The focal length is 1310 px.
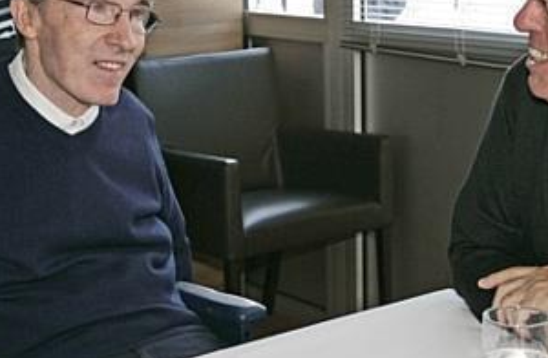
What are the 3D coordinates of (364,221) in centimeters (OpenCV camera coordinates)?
(27, 13, 389)

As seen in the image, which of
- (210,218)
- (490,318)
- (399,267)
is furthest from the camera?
(399,267)

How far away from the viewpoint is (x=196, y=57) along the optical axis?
13.7 ft

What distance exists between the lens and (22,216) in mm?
2303

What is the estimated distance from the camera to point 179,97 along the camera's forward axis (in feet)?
13.4

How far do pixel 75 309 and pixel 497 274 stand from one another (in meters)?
0.80

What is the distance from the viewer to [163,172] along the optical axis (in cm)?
257

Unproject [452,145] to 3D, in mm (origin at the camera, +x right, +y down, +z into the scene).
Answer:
(547, -104, 3995)

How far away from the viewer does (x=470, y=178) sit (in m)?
2.17

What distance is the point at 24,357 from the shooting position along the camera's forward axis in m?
2.30

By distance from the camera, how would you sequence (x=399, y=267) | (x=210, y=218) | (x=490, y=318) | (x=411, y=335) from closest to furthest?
(x=490, y=318), (x=411, y=335), (x=210, y=218), (x=399, y=267)

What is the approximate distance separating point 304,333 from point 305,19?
2616 mm

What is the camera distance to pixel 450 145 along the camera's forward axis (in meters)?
4.00

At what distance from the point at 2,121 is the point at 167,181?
15.1 inches

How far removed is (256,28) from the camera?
4584 millimetres

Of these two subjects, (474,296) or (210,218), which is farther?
(210,218)

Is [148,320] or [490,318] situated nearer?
[490,318]

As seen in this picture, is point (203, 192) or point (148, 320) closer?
point (148, 320)

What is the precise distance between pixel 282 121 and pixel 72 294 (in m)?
2.31

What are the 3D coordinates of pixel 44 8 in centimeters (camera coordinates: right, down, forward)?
(-42, -31, 241)

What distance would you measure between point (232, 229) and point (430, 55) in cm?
86

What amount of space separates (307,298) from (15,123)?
2.41m

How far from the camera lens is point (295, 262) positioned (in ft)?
15.3
